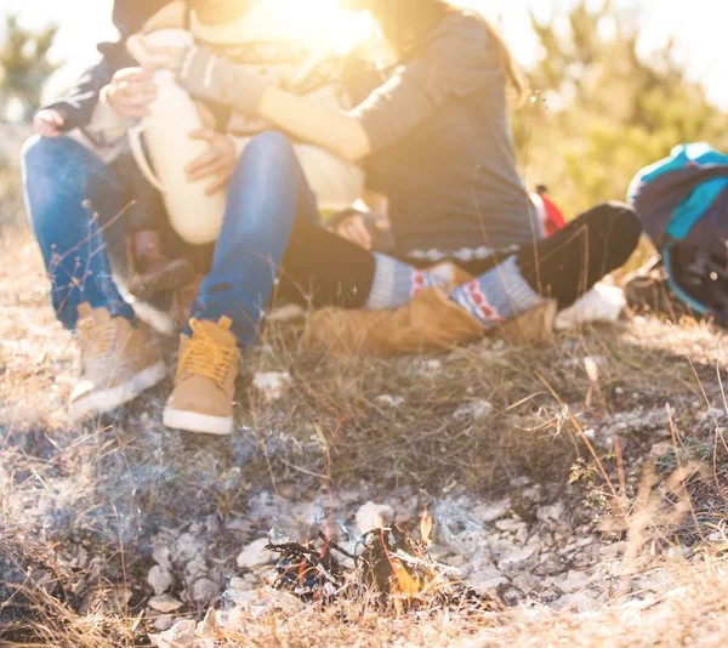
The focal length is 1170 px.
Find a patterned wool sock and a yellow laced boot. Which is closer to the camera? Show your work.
Patterned wool sock: at (498, 295), depth ≈ 201.3 cm
Yellow laced boot: at (205, 380), depth ≈ 179.5 cm
Comparison: 179.5 < 201.3
Closer to the camera: yellow laced boot
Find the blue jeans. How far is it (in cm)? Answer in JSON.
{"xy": [100, 229], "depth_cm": 192.2}
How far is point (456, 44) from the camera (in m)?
2.00
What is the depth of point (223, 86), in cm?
191.2
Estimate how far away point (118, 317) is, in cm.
190.4
